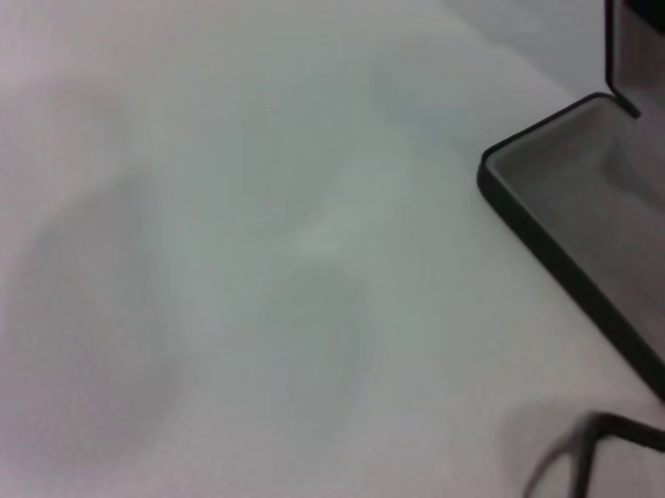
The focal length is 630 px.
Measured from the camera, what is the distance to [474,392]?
0.681 ft

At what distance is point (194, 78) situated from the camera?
0.280 meters

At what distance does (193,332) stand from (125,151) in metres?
0.089

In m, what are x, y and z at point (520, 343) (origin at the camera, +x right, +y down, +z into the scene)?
(0.061, 0.032, 0.215)

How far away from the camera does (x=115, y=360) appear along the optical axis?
0.720 feet

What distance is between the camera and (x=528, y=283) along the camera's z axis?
0.225 m

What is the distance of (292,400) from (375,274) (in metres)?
0.055

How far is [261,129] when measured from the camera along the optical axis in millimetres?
267

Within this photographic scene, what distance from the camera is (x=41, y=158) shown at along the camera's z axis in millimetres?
263

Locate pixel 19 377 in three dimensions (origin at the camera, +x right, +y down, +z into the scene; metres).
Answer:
(-0.109, 0.043, 0.217)

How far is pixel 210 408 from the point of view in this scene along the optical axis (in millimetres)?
209

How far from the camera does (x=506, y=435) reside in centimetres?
20.0

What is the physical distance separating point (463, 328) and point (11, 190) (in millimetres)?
186

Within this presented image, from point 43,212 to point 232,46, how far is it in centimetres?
11.0

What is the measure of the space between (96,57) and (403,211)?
0.522 feet

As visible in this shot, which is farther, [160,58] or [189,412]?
[160,58]

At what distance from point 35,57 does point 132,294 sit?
0.132 metres

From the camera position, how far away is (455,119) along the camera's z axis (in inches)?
10.40

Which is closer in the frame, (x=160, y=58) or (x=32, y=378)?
(x=32, y=378)

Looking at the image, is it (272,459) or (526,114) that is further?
(526,114)

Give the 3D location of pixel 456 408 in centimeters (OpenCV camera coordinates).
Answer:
(3.8, 5.1, 20.5)
